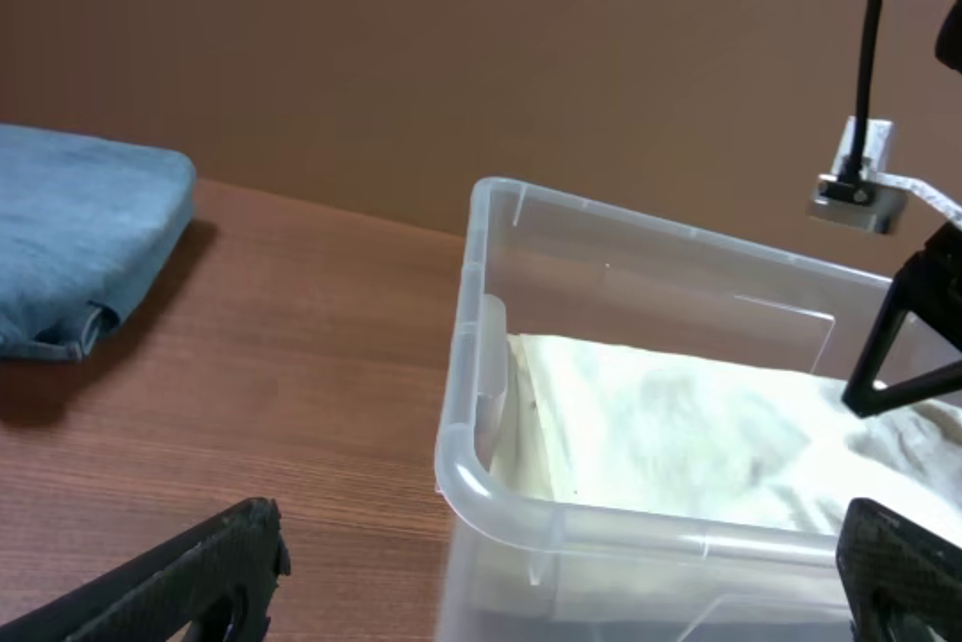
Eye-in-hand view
Input: teleop check: sideways distance from claw to the blue cloth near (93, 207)?
Output: left 307 mm
Input: teleop check: sideways distance from claw to the container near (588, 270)?
Output: right 15 mm
Input: gripper pushed 160 mm where it points... still short of the blue cloth?
Output: yes
Input: In the direction the fingers point, how far is the container ahead of the jaws?
Output: roughly 305 mm
